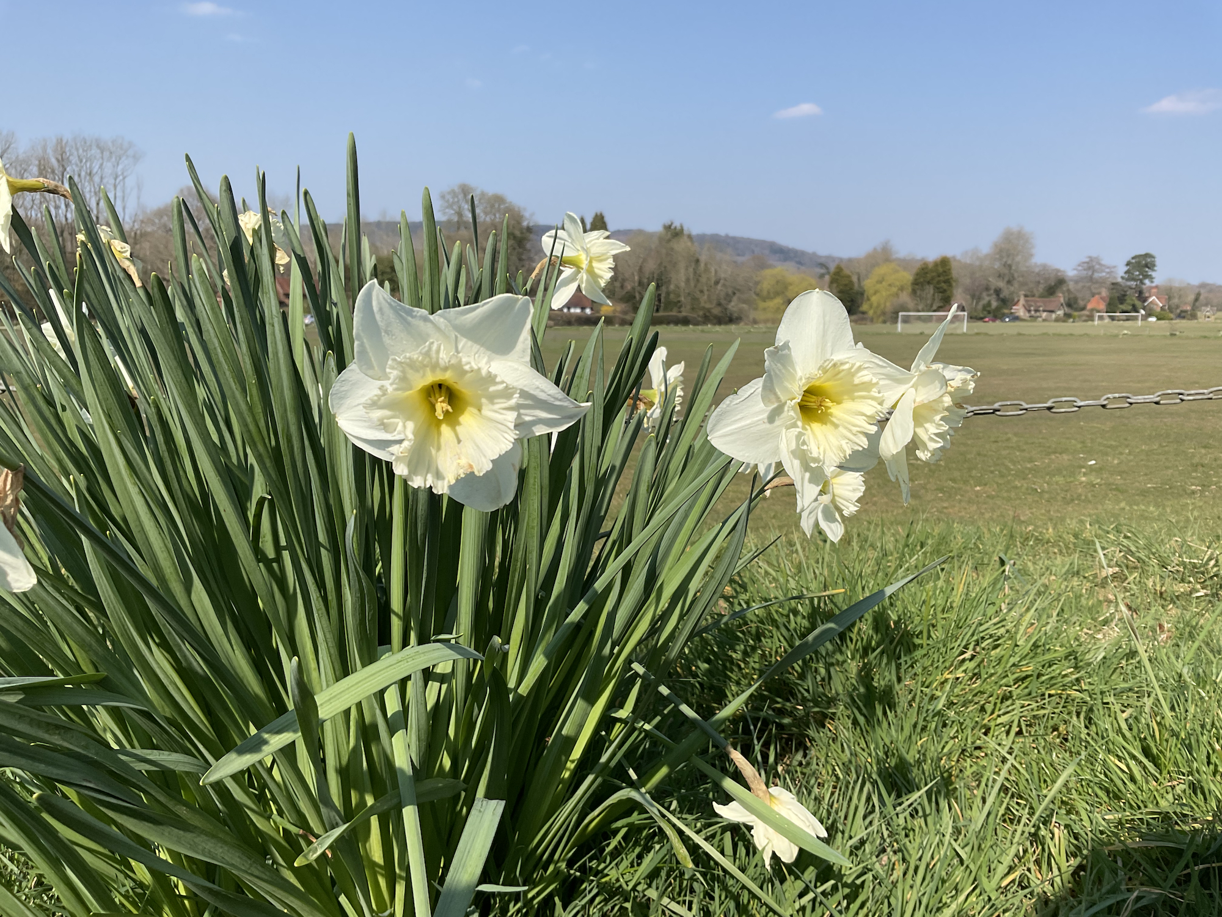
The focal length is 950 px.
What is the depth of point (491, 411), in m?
0.370
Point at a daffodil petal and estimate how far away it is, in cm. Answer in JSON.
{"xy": [492, 325], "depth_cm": 36.1}
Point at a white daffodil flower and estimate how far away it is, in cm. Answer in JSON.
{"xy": [447, 394], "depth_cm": 38.7}
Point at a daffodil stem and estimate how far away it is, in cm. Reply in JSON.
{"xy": [397, 562], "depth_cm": 45.5}
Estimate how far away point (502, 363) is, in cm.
36.7
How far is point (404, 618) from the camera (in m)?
0.469
